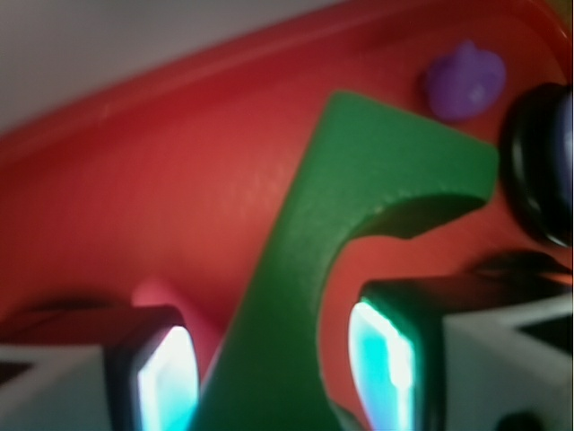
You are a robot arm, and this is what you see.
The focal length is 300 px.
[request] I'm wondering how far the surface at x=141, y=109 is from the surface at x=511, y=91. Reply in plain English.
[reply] Between the surface at x=511, y=91 and the surface at x=141, y=109, the distance is 17.9 cm.
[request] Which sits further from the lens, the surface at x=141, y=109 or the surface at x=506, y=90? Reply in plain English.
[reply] Depth comparison of the surface at x=506, y=90 and the surface at x=141, y=109: the farther is the surface at x=506, y=90.
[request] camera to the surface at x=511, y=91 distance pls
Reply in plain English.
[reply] The distance from the camera to the surface at x=511, y=91 is 14.0 cm.
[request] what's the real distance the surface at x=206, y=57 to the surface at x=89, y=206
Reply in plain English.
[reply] The surface at x=206, y=57 and the surface at x=89, y=206 sit about 8.0 cm from each other.
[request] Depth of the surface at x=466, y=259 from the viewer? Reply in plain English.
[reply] Measured from the camera, the surface at x=466, y=259 is 13.7 cm away.
